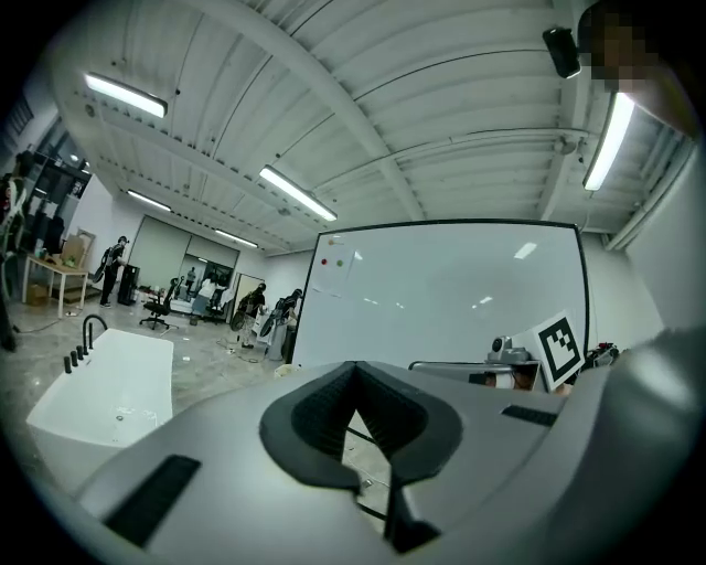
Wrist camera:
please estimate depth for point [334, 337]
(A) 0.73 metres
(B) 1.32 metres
(A)
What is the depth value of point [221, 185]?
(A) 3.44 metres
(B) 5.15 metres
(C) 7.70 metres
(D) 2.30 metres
(D)
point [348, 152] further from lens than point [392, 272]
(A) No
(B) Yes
(B)
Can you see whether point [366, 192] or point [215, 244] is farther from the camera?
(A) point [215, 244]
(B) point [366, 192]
(A)
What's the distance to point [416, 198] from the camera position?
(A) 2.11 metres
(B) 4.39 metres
(A)
